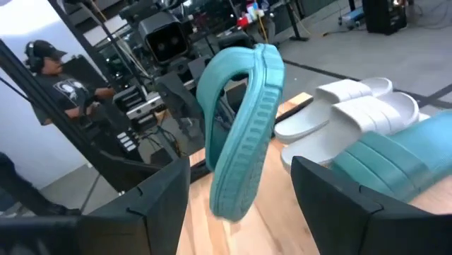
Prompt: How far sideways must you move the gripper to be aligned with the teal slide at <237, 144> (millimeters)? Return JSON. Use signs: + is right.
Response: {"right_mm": -3}

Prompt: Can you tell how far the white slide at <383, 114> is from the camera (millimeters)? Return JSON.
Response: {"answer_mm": 373}

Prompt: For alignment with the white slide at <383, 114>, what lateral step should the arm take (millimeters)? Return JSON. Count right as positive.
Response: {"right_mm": 249}

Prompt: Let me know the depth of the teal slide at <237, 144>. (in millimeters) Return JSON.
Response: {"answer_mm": 132}

